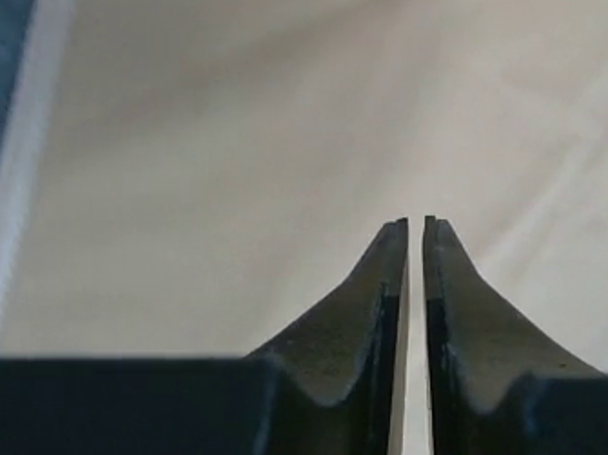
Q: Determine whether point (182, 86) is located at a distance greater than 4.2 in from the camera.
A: yes
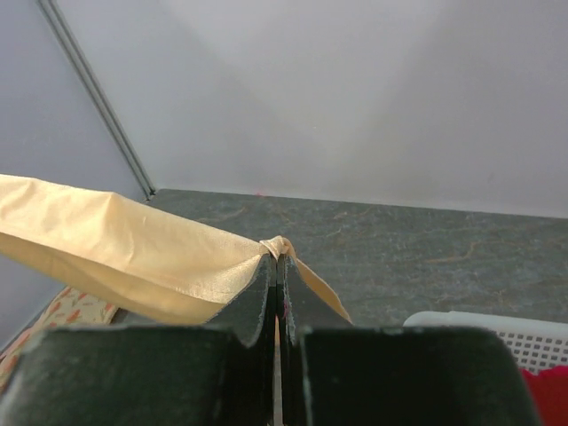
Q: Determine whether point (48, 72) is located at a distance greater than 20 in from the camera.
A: yes
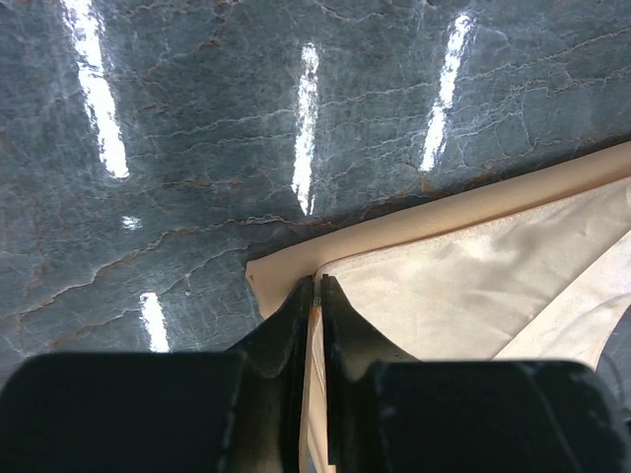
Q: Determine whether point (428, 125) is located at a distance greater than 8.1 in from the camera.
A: no
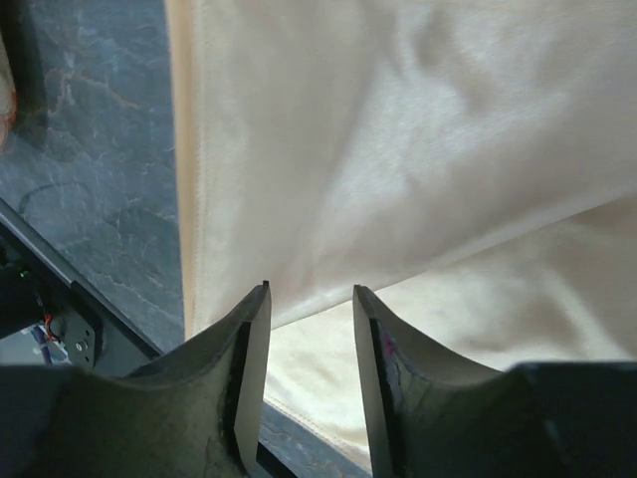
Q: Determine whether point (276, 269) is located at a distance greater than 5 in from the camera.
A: yes
